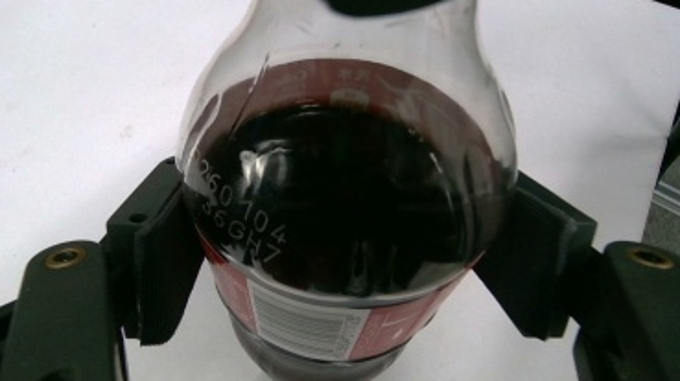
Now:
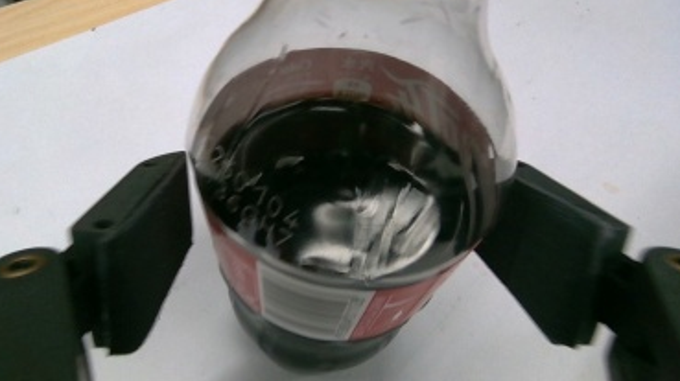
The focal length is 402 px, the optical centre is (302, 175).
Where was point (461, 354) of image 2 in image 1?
hidden
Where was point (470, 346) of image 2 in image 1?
hidden
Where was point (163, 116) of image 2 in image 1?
[8, 59]
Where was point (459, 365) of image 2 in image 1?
hidden
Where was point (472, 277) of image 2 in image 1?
hidden
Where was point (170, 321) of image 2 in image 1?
[22, 172]
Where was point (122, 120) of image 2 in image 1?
out of view
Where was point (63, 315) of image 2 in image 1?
on the gripper
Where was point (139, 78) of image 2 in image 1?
out of view
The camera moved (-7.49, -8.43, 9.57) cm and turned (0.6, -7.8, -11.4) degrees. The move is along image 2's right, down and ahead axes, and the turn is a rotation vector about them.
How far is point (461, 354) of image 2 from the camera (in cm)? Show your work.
Same point in image 1: hidden, so can't triangulate
Estimated depth ~ 15.1 cm
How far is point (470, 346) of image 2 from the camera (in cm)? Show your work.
Same point in image 1: hidden, so can't triangulate
Estimated depth ~ 15.3 cm
